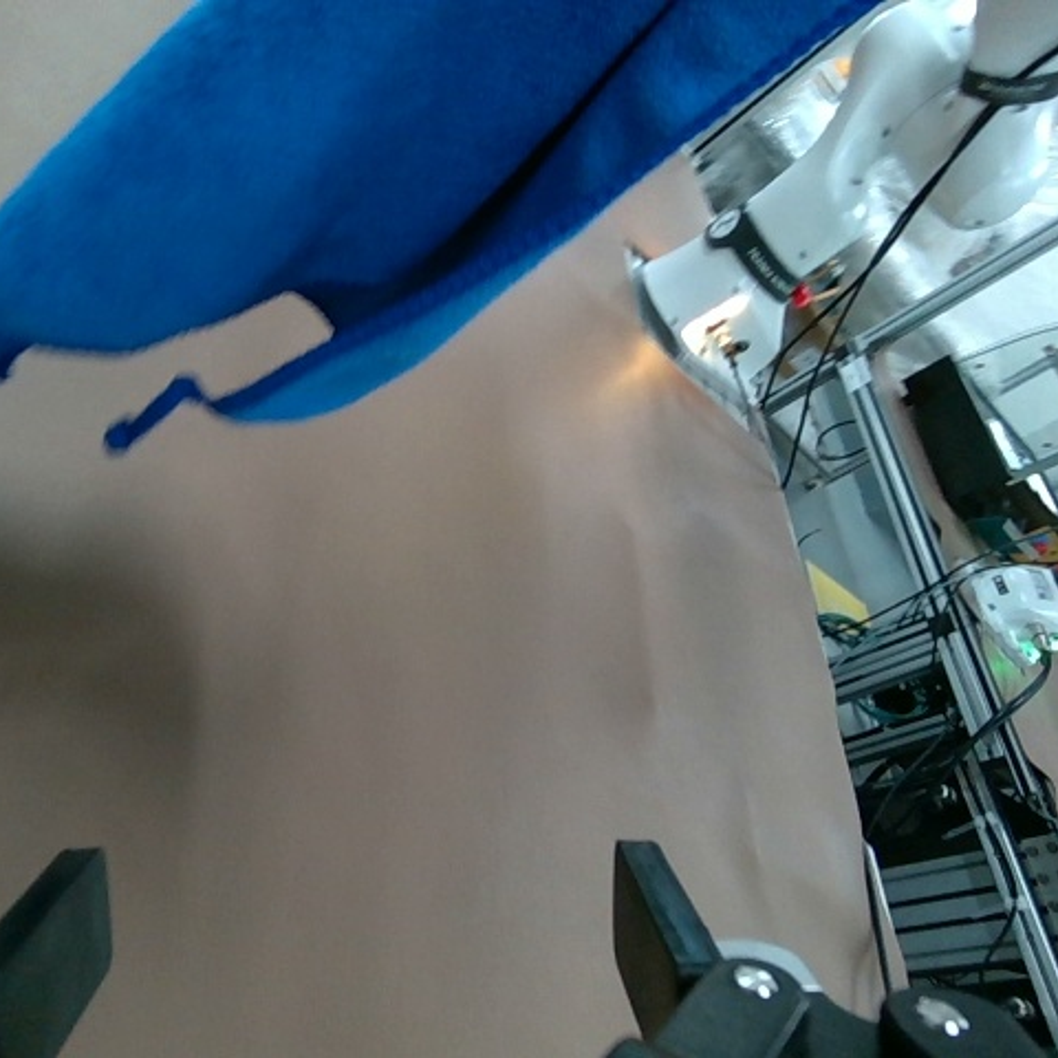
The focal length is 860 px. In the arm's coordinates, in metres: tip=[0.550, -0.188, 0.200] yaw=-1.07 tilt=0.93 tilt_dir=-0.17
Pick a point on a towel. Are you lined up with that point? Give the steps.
Towel: pixel (380, 159)
Where the gripper would land if lowered straight down: (11, 975)
Gap right in the picture ≈ -0.011 m, ignoring height (the point only appears right of the landing spot because of the viewpoint)
Gap up in the picture ≈ 0.202 m
Picture right, in the arm's axes = (cos(yaw), sin(yaw)) = (cos(-1.07), sin(-1.07)) = (0.480, -0.877)
Picture up, in the arm's axes = (-sin(yaw), cos(yaw)) = (0.877, 0.480)
Move = gap right × picture right + gap up × picture up = -0.011 × (0.480, -0.877) + 0.202 × (0.877, 0.480) = (0.172, 0.107) m
Goal = tip + move = (0.550, -0.188) + (0.172, 0.107) = (0.722, -0.081) m
Length of the move = √(0.172² + 0.107²) = 0.203 m
Lined up (within 0.02 m)? 0.203 ≥ 0.02, so no
